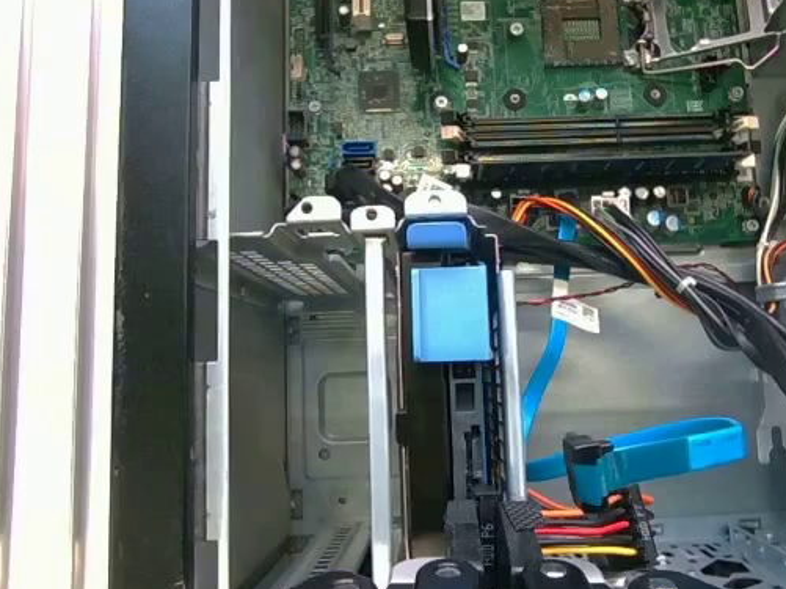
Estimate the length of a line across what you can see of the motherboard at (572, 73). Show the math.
Real size ~ 24.0 cm
Endpoints: (289, 70), (748, 75)
Size in the image = sqrt((748 - 289)**2 + (75 - 70)**2) = 459 px
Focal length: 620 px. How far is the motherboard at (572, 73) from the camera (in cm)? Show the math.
Depth = focal length * real size / size in the image = 620 * 24.0 / 459 = 32.4 cm
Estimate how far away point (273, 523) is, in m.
0.268
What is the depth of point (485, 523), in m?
0.160
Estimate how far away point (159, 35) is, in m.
0.164
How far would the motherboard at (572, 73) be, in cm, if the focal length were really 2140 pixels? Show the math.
Depth = focal length * real size / size in the image = 2140 * 24.0 / 459 = 111.9 cm
